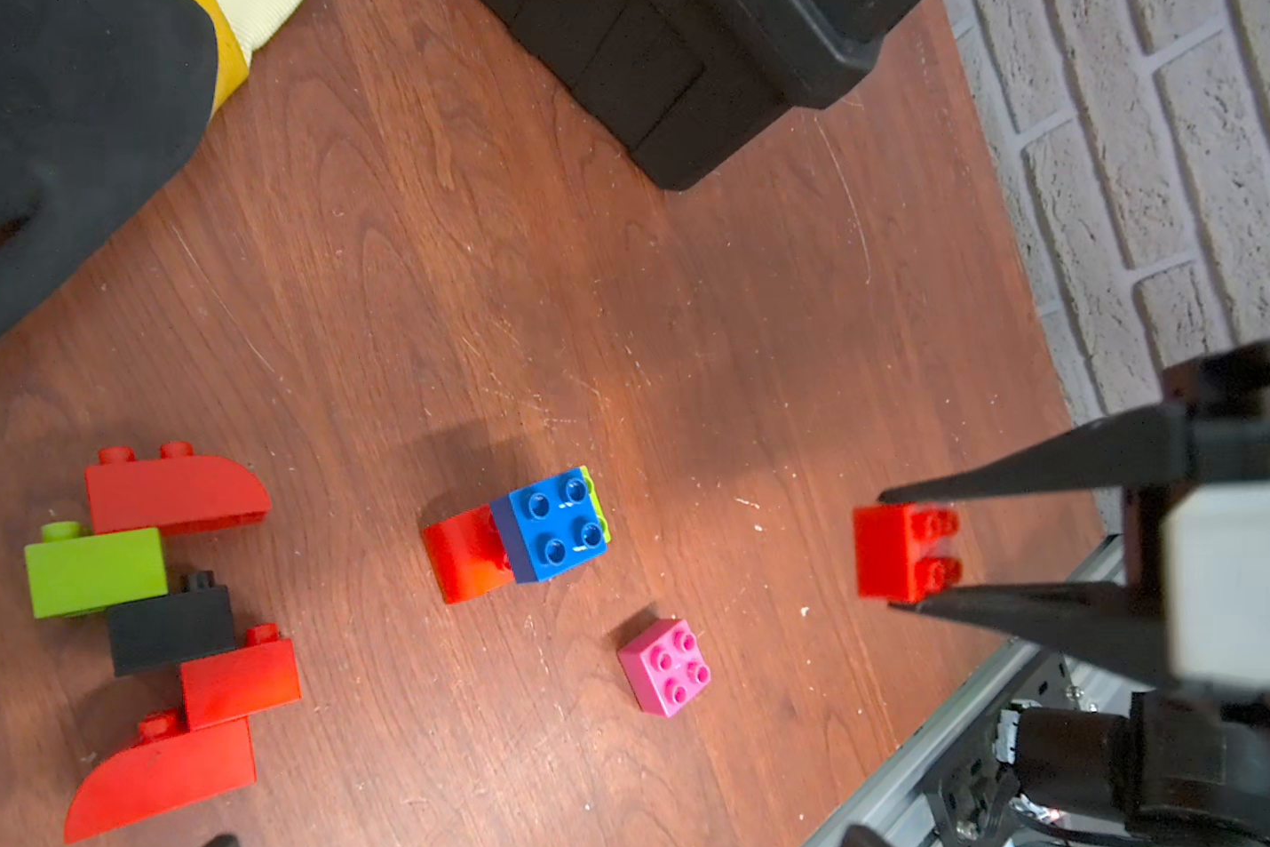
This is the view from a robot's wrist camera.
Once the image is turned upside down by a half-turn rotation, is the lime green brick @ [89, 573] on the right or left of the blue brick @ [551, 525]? right
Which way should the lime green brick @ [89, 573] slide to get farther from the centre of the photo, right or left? left
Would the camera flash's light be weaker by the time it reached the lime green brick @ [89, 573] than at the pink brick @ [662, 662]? no
